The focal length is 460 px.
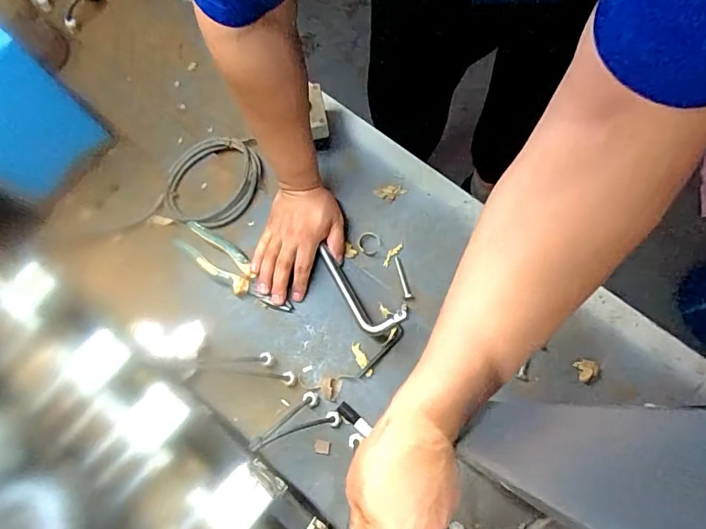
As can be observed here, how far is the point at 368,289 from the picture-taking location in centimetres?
64.4

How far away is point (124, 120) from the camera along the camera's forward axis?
0.739 metres

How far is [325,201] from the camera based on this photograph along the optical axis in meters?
0.635

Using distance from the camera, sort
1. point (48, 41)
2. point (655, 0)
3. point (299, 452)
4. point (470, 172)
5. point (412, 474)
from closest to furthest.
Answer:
point (655, 0) < point (412, 474) < point (299, 452) < point (48, 41) < point (470, 172)

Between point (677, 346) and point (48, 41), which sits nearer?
point (677, 346)

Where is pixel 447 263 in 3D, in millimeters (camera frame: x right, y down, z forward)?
(134, 0, 662)

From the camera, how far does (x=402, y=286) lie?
64.7 cm

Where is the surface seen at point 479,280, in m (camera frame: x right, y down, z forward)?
(0.087, 0.012, 0.320)

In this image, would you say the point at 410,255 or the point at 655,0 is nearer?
the point at 655,0

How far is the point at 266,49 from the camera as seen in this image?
44.0 centimetres

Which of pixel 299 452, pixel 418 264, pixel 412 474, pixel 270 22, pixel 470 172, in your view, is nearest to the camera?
pixel 412 474

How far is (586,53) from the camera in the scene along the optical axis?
0.928 feet

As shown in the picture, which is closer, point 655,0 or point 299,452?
point 655,0

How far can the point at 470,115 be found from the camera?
1082 mm

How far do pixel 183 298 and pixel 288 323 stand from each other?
0.521 feet

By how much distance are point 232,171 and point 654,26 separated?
1.832 ft

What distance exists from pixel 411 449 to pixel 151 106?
69.3 cm

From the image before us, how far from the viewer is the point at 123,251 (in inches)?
25.93

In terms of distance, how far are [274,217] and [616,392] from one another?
524 millimetres

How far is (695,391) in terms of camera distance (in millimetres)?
591

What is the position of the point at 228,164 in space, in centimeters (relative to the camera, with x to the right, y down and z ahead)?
(-19.2, -15.1, 69.7)

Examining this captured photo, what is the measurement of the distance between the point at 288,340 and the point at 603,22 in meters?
0.486

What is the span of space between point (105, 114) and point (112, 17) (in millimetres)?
216
